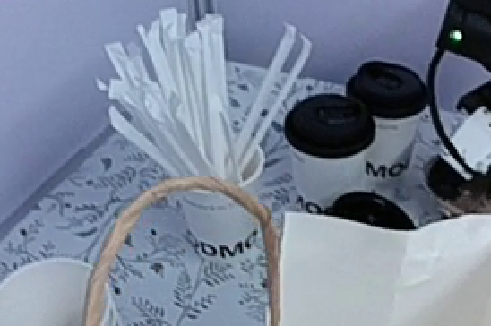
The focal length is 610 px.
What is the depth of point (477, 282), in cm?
28.6
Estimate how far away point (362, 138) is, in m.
0.57
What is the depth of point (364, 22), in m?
0.85
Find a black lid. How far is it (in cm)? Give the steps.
Position in the image: (327, 126)
Edges: (285, 126), (373, 126)
Apparent span = 373 - 285 = 88 px
Real span ≈ 8.4 cm
Depth = focal length × real span / apparent span = 610 × 8.4 / 88 = 58.2 cm
